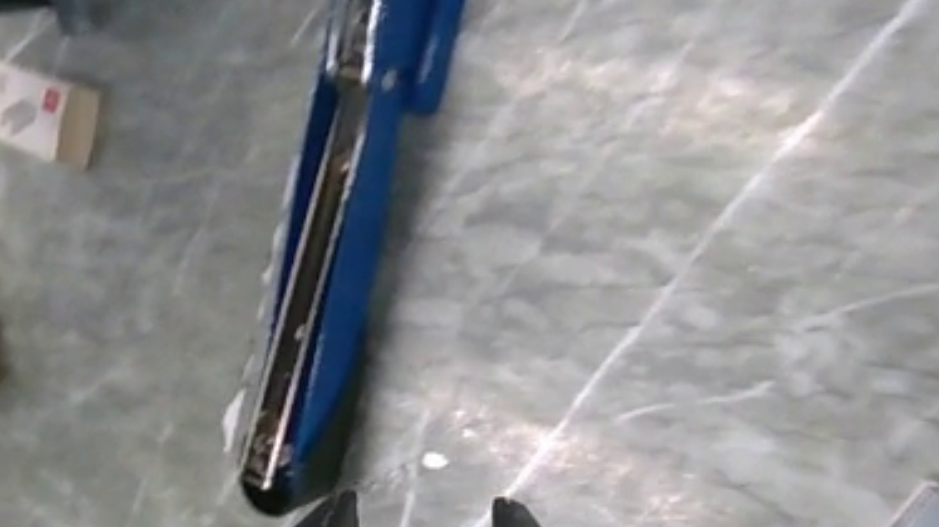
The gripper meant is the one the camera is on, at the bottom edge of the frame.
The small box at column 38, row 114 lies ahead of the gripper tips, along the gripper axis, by 24.6 centimetres.
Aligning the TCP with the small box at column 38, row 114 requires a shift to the left.
